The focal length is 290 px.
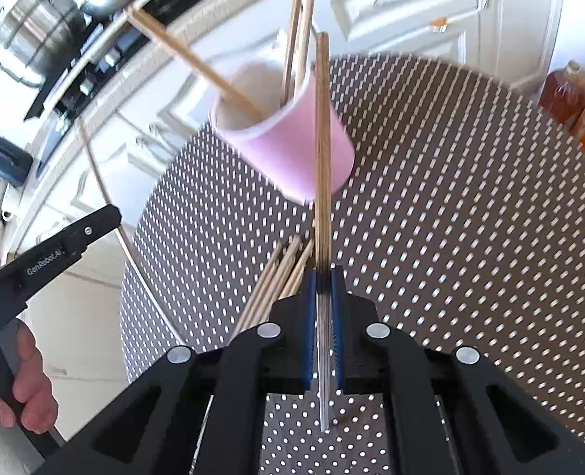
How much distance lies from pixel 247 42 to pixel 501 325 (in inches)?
21.51

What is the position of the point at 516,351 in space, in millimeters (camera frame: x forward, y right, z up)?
(153, 159, -92)

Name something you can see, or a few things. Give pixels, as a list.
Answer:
- bottle (564, 91)

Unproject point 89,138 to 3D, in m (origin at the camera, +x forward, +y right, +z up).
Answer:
(0.479, -0.443, 0.191)

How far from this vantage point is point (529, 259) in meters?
0.17

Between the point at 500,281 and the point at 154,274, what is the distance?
14.27 inches

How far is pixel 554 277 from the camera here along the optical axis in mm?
150

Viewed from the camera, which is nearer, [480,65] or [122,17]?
[122,17]

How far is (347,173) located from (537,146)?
180 mm

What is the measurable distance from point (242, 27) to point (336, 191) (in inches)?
14.51

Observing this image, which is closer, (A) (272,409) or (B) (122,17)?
(A) (272,409)

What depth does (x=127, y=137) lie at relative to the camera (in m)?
0.53

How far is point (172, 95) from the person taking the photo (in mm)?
480

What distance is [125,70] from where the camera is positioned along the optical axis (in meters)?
0.42

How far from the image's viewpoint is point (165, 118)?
0.52 meters

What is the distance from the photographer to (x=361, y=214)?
23.9cm

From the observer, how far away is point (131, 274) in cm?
35.6

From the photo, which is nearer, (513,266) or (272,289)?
(513,266)
